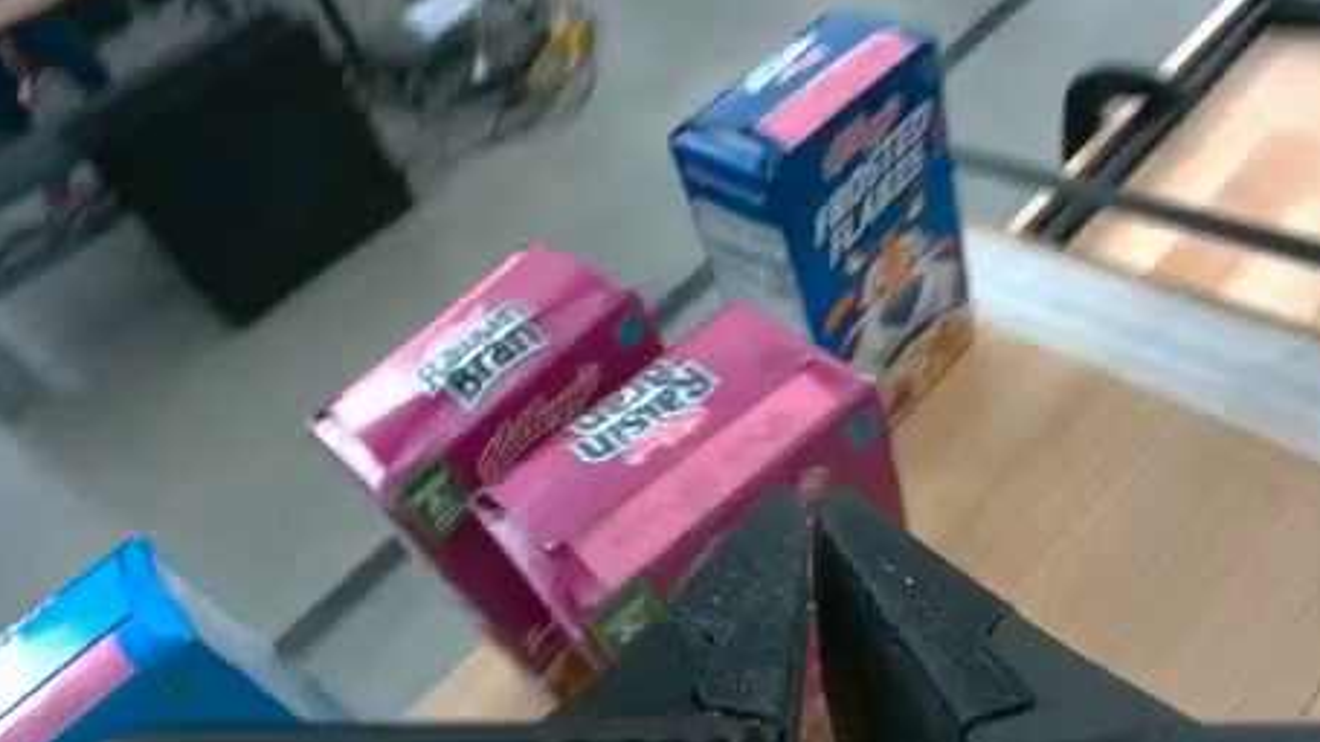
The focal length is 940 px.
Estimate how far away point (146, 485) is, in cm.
207.3
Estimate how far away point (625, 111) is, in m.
2.678
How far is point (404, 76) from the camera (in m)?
3.025
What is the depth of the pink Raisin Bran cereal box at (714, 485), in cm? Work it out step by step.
True size ≈ 7.0 cm
Edge pixels: (550, 604), (863, 379)
Apparent size = √((863 - 550)² + (604 - 379)²) = 385 px
Distance from the camera = focal length × true size / apparent size = 940 × 7.0 / 385 = 17.1 cm
